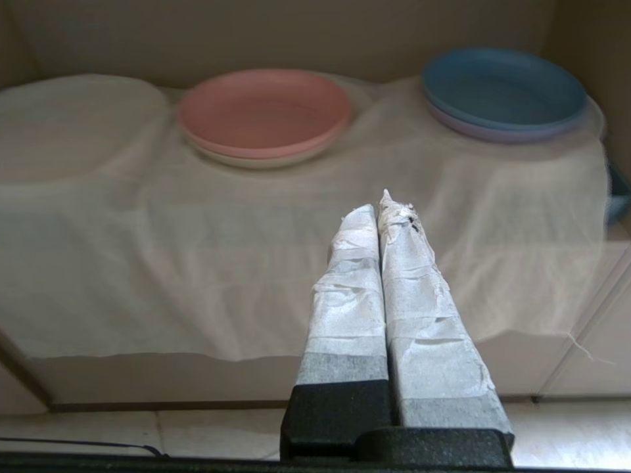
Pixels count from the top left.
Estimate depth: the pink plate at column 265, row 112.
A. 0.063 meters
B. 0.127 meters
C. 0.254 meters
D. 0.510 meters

D.

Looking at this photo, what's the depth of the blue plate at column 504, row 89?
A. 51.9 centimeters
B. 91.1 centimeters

A.

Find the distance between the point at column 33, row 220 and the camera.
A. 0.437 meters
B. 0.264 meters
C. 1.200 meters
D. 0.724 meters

A.

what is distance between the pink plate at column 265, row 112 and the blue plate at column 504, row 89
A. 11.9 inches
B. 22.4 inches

A.

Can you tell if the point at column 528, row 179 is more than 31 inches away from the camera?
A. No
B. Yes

A.

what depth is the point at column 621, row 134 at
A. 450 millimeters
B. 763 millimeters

A.

